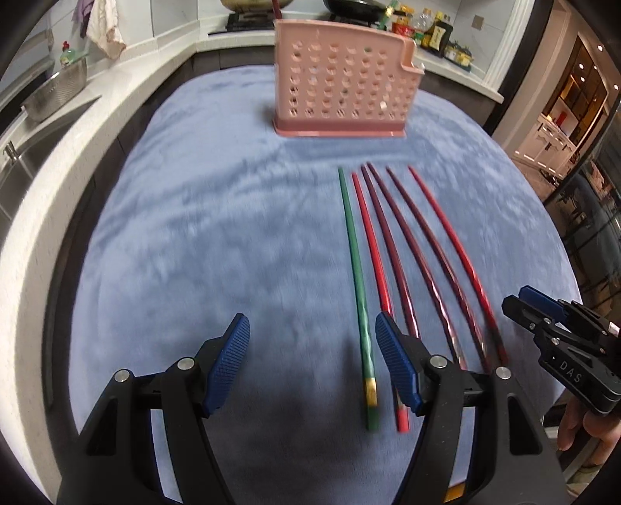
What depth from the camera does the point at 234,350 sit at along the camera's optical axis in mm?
98

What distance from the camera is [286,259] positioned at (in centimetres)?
18.3

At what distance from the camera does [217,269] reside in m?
0.17

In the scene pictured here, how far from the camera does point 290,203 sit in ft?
0.69

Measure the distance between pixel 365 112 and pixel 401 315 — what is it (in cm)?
23.9

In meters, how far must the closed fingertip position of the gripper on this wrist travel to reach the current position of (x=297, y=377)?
0.05

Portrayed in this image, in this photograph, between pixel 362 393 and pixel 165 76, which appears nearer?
pixel 362 393

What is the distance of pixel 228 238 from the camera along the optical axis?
0.608 feet

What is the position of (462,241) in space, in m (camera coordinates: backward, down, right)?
(-0.215, -0.011, 0.160)

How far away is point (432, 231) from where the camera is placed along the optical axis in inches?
8.51

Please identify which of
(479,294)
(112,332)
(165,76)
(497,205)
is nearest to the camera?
(112,332)

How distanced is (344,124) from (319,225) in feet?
0.51

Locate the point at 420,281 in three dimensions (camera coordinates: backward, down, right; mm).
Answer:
(-188, 25, 94)

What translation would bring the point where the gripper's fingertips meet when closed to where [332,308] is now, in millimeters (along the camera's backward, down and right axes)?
(-39, 6, 16)

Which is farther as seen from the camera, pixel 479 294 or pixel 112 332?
pixel 479 294

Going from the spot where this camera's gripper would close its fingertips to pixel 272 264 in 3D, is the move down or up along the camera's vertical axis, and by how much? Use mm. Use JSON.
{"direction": "up", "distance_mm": 25}

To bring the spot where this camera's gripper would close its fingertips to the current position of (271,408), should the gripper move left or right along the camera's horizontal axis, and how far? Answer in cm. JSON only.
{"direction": "left", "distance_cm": 2.6}

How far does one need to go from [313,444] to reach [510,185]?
0.44 metres

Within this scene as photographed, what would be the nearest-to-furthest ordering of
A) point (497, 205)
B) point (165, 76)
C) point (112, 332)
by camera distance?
point (112, 332) → point (497, 205) → point (165, 76)

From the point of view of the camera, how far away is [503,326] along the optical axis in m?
0.17

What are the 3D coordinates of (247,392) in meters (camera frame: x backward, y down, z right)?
(-0.134, 0.092, -0.042)

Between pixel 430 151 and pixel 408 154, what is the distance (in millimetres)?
47

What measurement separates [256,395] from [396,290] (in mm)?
132

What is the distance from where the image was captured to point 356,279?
0.595 feet

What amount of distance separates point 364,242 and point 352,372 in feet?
0.35

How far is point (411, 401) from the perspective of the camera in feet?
0.21
